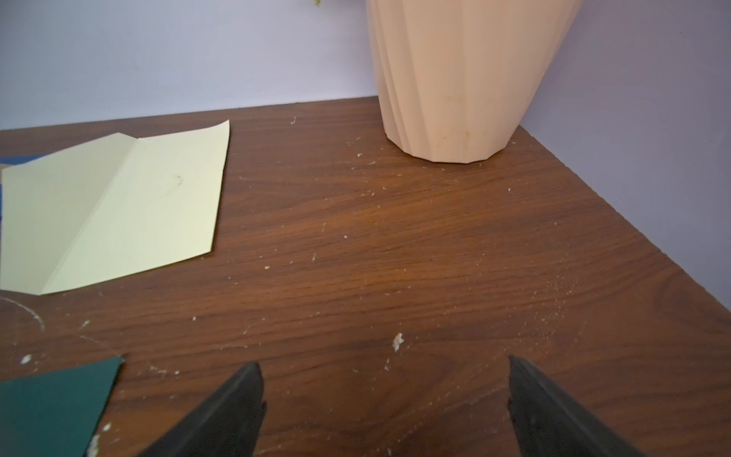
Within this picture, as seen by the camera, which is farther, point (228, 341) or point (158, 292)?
point (158, 292)

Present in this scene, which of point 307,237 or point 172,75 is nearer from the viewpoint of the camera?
point 307,237

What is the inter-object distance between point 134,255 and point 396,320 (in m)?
0.23

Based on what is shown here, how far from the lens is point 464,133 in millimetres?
276

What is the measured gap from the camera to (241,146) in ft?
1.19

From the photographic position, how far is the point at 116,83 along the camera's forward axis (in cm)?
36.0

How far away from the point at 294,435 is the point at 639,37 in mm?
427

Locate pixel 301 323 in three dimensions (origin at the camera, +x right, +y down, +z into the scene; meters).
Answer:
(-0.053, 0.063, 0.181)

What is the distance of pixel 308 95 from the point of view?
0.41 meters

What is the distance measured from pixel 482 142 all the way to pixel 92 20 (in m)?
0.51

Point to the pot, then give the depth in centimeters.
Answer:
(463,75), 23.1 centimeters

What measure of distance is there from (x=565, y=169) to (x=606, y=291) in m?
0.18

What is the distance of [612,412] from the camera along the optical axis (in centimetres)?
14.8

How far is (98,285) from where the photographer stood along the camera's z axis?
199mm

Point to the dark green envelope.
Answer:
(51, 408)

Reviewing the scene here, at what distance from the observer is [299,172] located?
32.0 cm

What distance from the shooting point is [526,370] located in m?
0.08

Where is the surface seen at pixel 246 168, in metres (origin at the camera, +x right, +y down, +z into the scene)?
(-0.167, -0.073, 0.327)

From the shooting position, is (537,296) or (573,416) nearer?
(573,416)
